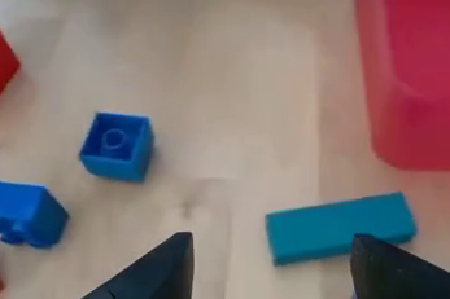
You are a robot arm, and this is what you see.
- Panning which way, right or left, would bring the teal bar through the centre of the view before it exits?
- Right.
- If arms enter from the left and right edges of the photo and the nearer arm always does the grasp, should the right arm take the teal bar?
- Yes.
